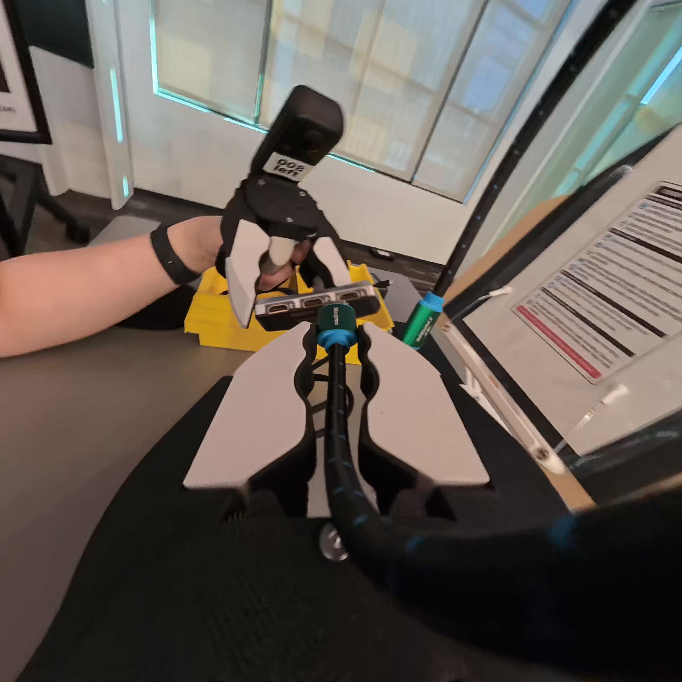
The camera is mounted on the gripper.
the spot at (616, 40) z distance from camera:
218.3 centimetres
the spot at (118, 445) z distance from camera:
29.0 centimetres
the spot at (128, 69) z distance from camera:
196.5 centimetres
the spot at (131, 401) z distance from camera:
32.9 centimetres
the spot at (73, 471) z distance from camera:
26.2 centimetres
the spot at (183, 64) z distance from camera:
205.9 centimetres
